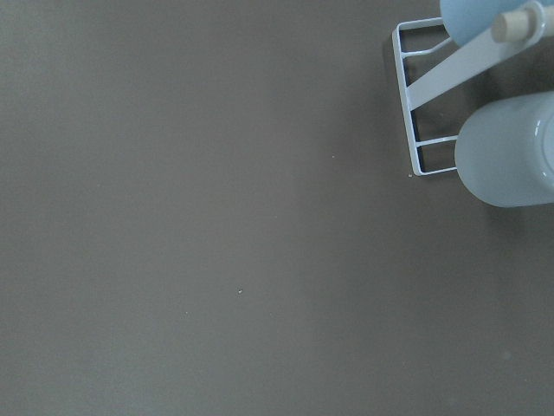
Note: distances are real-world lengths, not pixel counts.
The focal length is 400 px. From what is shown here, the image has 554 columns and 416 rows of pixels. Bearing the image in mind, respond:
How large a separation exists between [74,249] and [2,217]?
2.70 inches

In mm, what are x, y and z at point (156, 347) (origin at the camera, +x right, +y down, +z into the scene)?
(-108, 122, 359)

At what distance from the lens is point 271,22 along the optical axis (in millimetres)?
351

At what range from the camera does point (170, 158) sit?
0.353 metres

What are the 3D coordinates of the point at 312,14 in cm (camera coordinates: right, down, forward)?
(3.0, -17.1, 35.2)

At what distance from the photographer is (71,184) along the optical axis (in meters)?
0.351

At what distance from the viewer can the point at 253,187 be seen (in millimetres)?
357

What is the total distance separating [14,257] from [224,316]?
0.191 m

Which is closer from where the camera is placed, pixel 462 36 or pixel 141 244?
pixel 462 36

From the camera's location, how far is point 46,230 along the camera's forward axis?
352 mm

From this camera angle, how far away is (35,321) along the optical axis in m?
0.354

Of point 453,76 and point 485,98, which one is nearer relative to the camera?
point 453,76

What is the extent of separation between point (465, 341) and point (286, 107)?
0.266 metres

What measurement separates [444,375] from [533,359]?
8.5 cm

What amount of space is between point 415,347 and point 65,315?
0.314 meters

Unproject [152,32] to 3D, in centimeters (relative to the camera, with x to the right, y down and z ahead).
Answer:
(-10.8, -15.4, 34.8)

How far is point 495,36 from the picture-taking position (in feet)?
0.633

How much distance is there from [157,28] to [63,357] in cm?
30.1

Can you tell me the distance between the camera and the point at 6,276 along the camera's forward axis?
352 millimetres

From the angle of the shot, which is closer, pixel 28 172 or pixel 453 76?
pixel 453 76

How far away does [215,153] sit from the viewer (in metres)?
0.354
